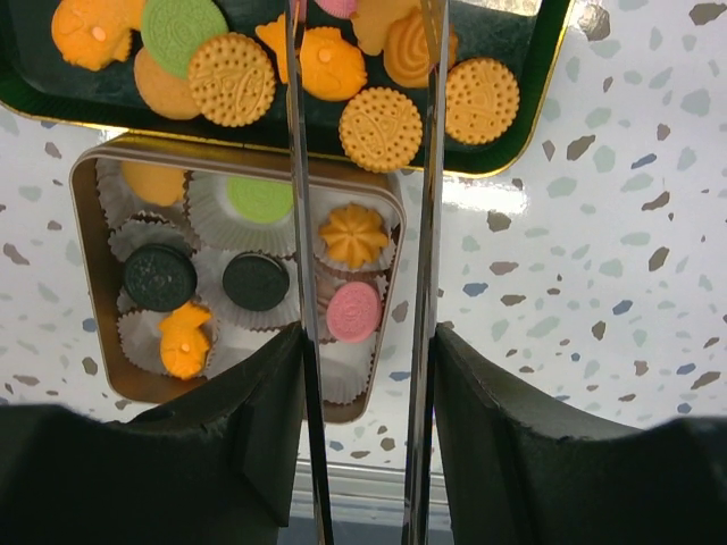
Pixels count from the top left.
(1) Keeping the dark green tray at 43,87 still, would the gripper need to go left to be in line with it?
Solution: yep
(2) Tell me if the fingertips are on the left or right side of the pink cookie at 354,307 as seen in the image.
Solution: right
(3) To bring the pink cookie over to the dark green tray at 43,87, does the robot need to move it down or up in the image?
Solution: up
